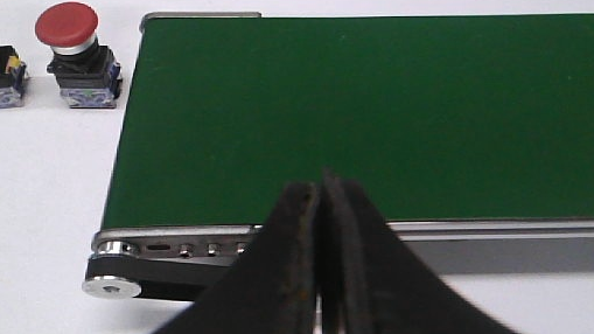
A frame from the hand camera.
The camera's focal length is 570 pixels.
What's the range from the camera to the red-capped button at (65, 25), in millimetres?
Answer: 366 millimetres
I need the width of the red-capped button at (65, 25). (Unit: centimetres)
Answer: 3.8 centimetres
